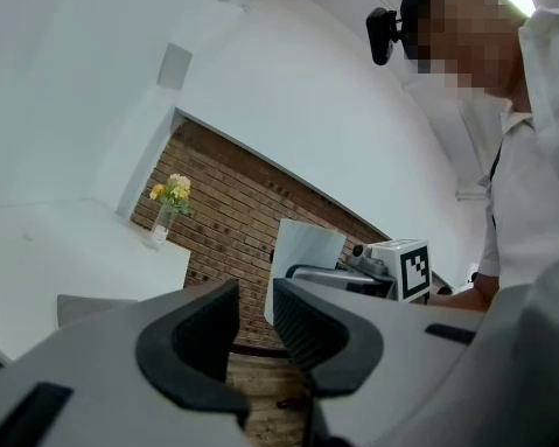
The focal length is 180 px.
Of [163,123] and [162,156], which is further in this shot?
[162,156]

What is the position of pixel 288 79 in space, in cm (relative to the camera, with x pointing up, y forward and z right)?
(93.3, 93.5, 8.6)

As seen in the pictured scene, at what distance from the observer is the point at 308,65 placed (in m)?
0.971

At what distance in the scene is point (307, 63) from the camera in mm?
965

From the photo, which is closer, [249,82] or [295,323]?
[295,323]

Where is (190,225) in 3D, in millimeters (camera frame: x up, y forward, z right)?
(-24, 1011, -546)

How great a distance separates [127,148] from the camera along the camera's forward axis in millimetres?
633

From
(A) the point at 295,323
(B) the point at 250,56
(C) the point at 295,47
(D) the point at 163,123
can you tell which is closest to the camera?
(A) the point at 295,323

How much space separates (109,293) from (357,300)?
48.4cm

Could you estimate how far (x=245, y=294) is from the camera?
124.1cm

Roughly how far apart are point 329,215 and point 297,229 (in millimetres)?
1286

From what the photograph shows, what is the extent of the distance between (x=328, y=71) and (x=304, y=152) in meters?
0.724

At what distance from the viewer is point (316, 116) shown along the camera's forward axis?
106.1cm

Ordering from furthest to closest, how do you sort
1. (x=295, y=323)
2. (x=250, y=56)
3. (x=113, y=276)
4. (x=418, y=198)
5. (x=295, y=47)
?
(x=418, y=198) → (x=295, y=47) → (x=250, y=56) → (x=113, y=276) → (x=295, y=323)

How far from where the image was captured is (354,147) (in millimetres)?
1230

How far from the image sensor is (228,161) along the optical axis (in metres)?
1.028

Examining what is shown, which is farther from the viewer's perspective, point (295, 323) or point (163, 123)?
point (163, 123)

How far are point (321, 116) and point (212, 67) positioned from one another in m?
0.774

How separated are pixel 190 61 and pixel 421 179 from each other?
2.388m

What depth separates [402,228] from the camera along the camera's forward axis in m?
1.649

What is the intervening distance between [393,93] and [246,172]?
1.743 meters

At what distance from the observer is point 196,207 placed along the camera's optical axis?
100.5 cm

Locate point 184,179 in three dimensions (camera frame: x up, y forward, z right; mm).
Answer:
(171, 620, -373)
